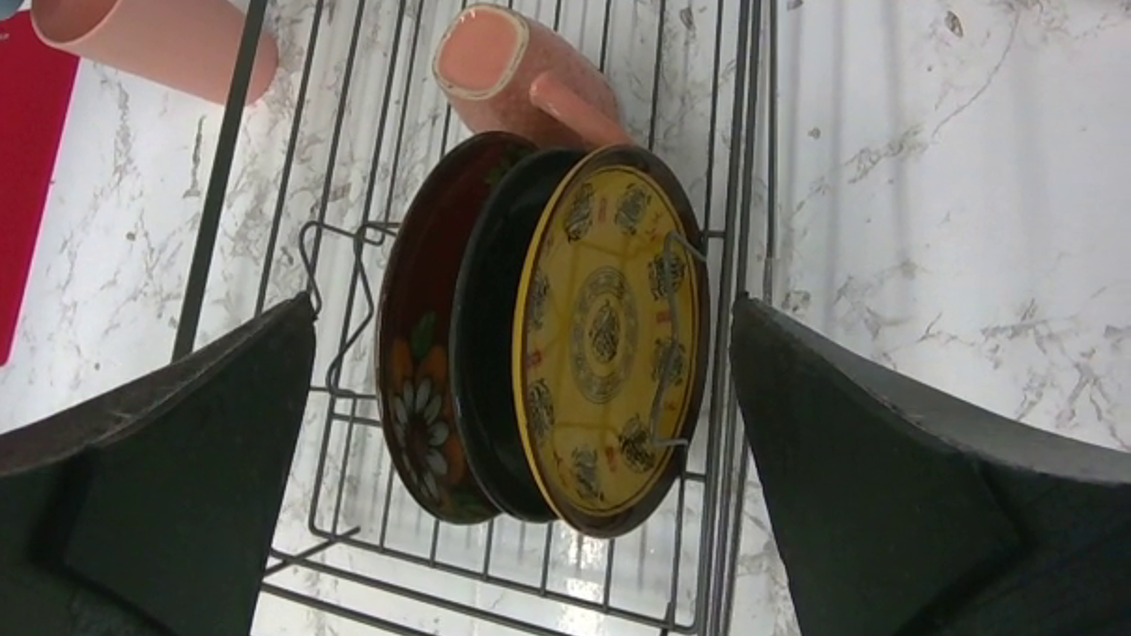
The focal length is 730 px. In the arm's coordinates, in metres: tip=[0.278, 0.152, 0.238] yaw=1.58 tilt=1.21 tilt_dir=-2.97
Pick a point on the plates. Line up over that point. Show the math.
Plates: pixel (589, 326)
Going straight down, the gripper lands at: (714, 387)
Gap right in the picture ≈ -0.031 m
Gap up in the picture ≈ 0.019 m
Picture right, in the arm's axes = (cos(yaw), sin(yaw)) = (cos(1.58), sin(1.58)) = (-0.009, 1.000)
Picture up, in the arm's axes = (-sin(yaw), cos(yaw)) = (-1.000, -0.009)
Move = gap right × picture right + gap up × picture up = -0.031 × (-0.009, 1.000) + 0.019 × (-1.000, -0.009) = (-0.019, -0.031) m
Goal = tip + move = (0.278, 0.152) + (-0.019, -0.031) = (0.259, 0.121) m
Length of the move = √((-0.019)² + (-0.031)²) = 0.036 m
Lined up already (within 0.02 m)? 0.036 ≥ 0.02, so no
